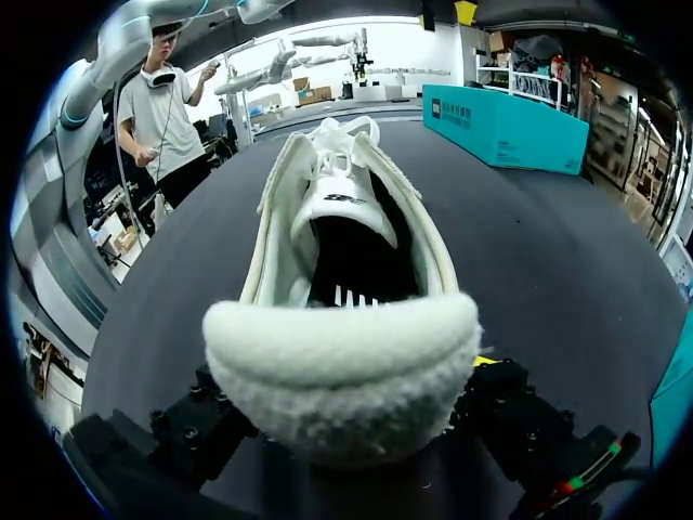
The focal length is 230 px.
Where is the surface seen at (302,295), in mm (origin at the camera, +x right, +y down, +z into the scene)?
(-32, 15, 117)

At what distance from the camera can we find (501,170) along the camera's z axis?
0.317m

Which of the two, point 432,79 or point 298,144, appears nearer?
point 298,144

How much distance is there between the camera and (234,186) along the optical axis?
38.1 centimetres

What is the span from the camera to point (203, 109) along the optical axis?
1656 millimetres

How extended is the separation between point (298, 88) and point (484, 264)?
14.012 feet

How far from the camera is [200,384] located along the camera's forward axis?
0.057m

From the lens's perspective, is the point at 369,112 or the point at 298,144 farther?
the point at 369,112

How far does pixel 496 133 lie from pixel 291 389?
418 millimetres

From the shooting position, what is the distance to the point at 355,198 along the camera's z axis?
112 millimetres

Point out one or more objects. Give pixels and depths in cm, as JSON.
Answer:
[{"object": "padded heel collar", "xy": [340, 368], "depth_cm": 4.0}, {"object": "tongue", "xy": [340, 202], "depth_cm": 10.8}]

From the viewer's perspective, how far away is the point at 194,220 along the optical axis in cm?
30.8

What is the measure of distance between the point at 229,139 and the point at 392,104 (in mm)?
1693

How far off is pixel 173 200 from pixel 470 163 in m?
1.239

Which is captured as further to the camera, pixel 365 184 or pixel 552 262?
pixel 552 262

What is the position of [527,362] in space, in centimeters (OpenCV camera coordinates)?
(10.8, 6.3, 11.1)

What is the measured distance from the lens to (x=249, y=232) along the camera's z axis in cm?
24.9

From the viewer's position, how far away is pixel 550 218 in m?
0.214
